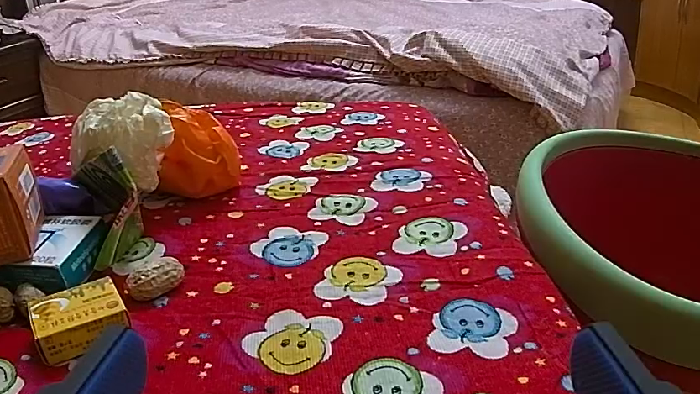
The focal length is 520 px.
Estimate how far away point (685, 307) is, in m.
0.196
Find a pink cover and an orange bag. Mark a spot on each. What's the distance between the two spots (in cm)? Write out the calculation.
Pink cover: at (538, 49), depth ~ 90.0 cm
Orange bag: at (202, 163), depth ~ 29.4 cm
Difference in the image plane ~ 49.0 cm
Depth difference = 90.0 - 29.4 = 60.6 cm
Straight-line distance = sqrt(difference in the image plane**2 + depth difference**2) = sqrt(49.0**2 + 60.6**2) = 77.9 cm
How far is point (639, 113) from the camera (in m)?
2.471
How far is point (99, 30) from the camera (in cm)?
165.8
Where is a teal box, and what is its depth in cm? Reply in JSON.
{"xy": [62, 258], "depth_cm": 21.2}
